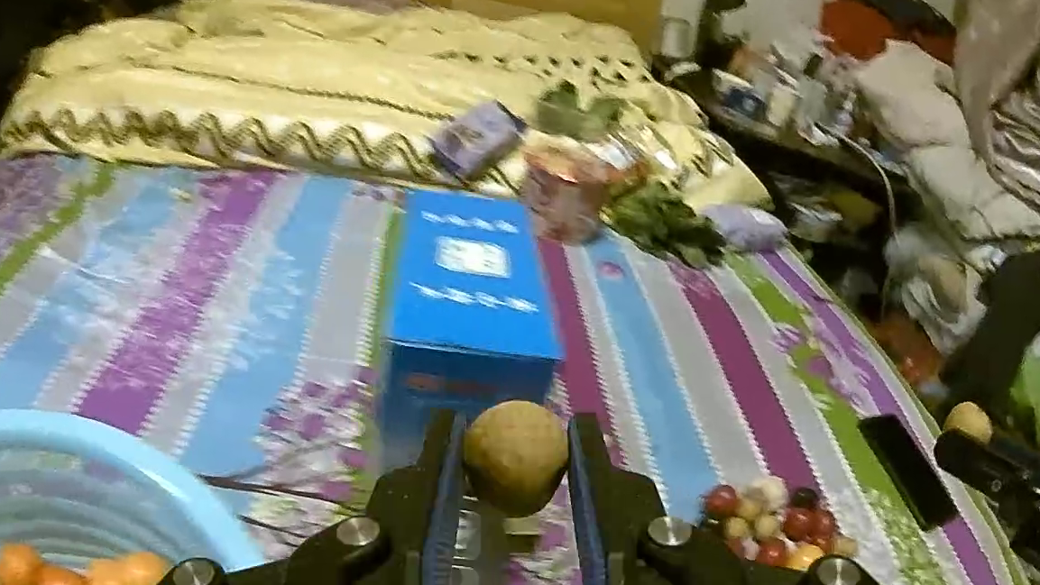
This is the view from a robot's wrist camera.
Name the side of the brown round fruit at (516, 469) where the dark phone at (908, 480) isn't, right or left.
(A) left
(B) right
(A) left
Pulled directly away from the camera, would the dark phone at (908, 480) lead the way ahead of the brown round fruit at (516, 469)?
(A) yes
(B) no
(A) yes
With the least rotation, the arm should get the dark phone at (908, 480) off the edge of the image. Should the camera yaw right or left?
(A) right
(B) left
(B) left
